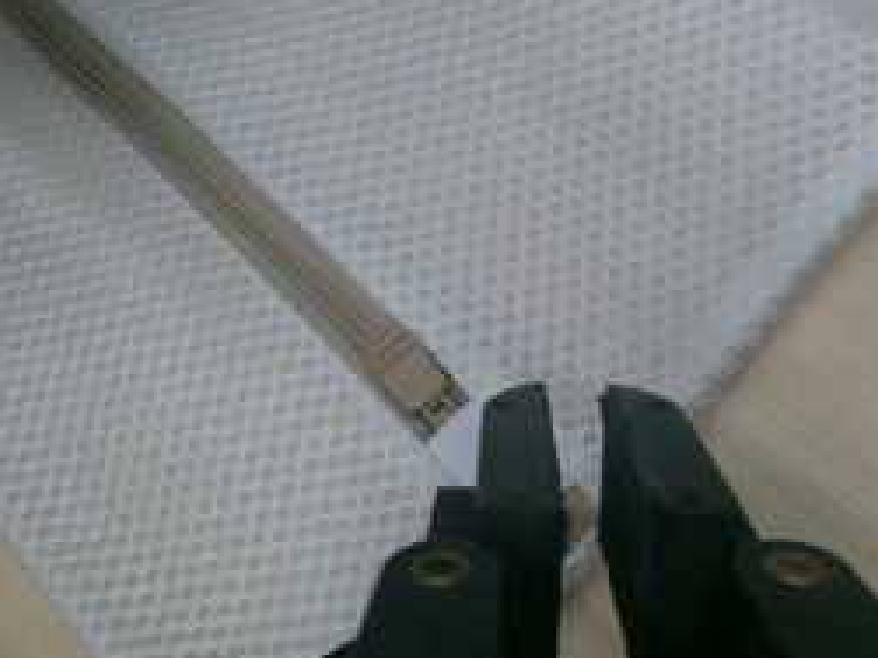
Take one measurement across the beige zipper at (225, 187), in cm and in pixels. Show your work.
Real size ≈ 1.2 cm
Edges: (202, 212), (241, 172)
Size in pixels = sqrt((241 - 202)^2 + (212 - 172)^2) = 56 px
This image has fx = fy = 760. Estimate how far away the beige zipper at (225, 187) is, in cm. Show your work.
Distance from the camera = focal length * real size / size in pixels = 760 * 1.2 / 56 = 16.3 cm
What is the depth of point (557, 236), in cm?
15.1
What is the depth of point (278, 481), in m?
0.148
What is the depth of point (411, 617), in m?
0.064
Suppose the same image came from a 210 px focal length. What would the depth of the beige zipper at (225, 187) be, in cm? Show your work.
Distance from the camera = focal length * real size / size in pixels = 210 * 1.2 / 56 = 4.5 cm
